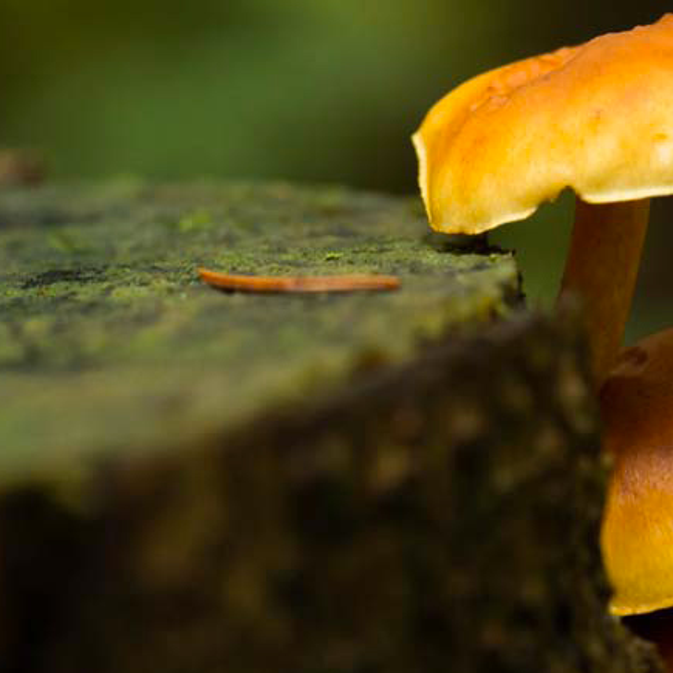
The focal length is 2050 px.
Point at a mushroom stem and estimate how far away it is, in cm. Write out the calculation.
Location: (604, 273)
Endpoints: (597, 384), (610, 204)
Apparent size = √((610 − 597)² + (384 − 204)²) = 180 px
Physical size ≈ 1.7 cm
Depth = focal length × physical size ÷ apparent size = 2050 × 1.7 ÷ 180 = 19.4 cm
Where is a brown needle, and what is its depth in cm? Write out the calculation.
Location: (297, 282)
Endpoints: (198, 276), (398, 283)
Apparent size = √((398 − 198)² + (283 − 276)²) = 200 px
Physical size ≈ 1.7 cm
Depth = focal length × physical size ÷ apparent size = 2050 × 1.7 ÷ 200 = 17.4 cm
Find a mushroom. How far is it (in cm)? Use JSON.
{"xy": [627, 144], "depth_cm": 17.1}
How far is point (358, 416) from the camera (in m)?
0.139
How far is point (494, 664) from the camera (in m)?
0.150
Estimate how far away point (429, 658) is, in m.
0.145
